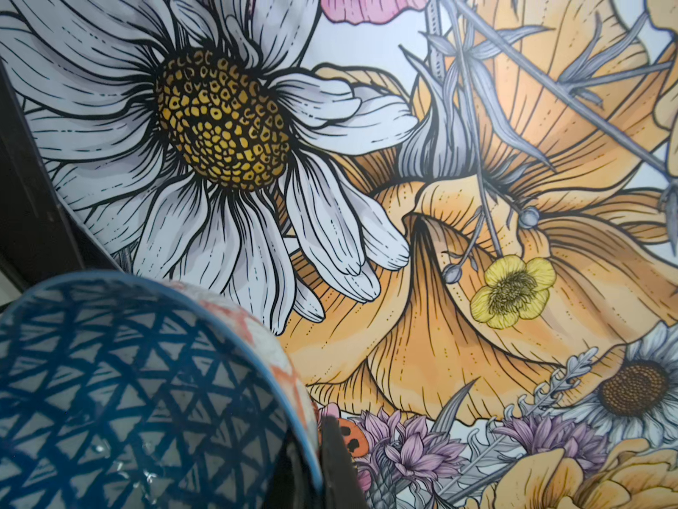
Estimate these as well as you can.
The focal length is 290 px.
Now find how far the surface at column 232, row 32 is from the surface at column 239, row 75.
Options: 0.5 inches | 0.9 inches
0.9 inches
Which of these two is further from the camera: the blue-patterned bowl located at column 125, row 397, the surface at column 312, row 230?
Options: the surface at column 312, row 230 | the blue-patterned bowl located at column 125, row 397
the surface at column 312, row 230
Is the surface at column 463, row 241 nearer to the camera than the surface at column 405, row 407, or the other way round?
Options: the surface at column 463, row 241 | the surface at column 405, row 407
the surface at column 463, row 241
